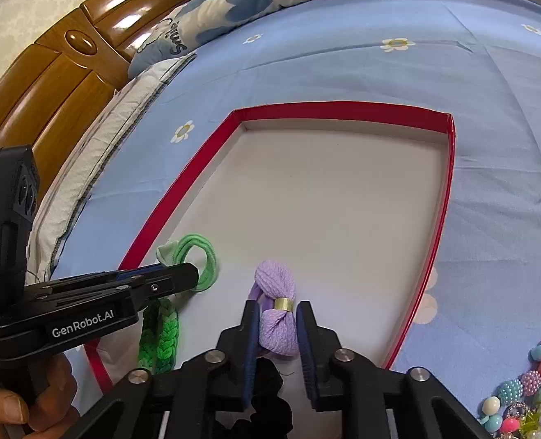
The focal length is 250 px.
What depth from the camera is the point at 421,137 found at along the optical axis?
0.505ft

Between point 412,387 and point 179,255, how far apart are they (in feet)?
0.518

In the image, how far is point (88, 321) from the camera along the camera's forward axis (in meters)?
0.079

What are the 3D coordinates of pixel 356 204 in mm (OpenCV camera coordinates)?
(55, -10, 155)

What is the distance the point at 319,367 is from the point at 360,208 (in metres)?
0.108

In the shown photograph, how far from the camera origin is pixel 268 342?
109mm

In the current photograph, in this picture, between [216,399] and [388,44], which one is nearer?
[216,399]

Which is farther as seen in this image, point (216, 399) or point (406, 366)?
point (406, 366)

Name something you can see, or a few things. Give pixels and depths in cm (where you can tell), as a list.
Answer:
- braided green tie (161, 339)
- black scrunchie (259, 408): 9.4 cm
- light green hair tie (202, 257)
- purple hair tie (276, 318)

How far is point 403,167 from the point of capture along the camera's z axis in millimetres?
153

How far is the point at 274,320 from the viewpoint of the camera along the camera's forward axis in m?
0.113

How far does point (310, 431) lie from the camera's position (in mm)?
92

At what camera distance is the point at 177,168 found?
0.290 meters

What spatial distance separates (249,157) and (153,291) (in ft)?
0.487

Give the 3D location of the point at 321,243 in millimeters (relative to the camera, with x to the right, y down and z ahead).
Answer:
(31, 14, 152)

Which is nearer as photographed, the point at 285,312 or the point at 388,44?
the point at 285,312

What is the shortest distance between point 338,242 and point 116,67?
1.132 meters

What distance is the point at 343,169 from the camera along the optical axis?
17.5 cm
